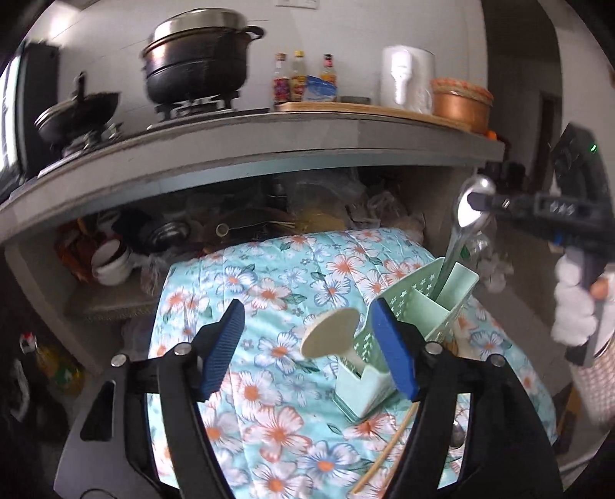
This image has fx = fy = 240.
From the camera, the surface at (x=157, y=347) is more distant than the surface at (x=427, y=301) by 60 millimetres.
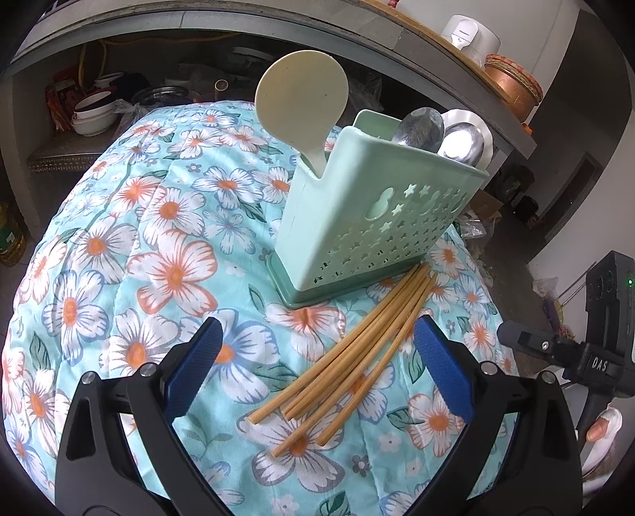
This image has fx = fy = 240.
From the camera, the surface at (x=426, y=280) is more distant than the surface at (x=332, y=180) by 139 millimetres.
